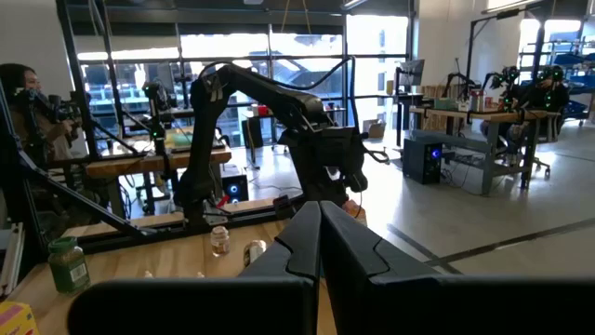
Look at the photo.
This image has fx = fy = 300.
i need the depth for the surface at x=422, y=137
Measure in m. 3.57
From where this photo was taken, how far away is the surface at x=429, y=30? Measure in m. 3.79
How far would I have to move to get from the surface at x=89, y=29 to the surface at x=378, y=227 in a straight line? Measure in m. 3.81
